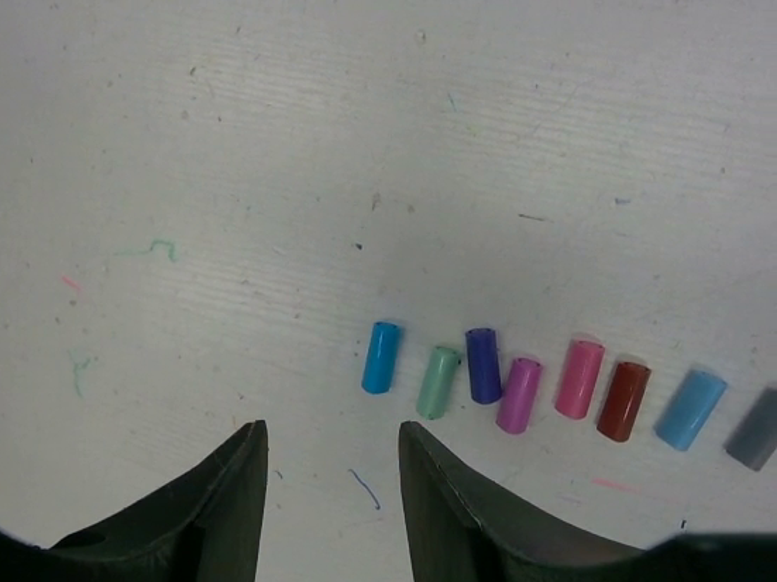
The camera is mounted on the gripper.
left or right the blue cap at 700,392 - right
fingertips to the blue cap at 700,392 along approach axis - 3.5 centimetres
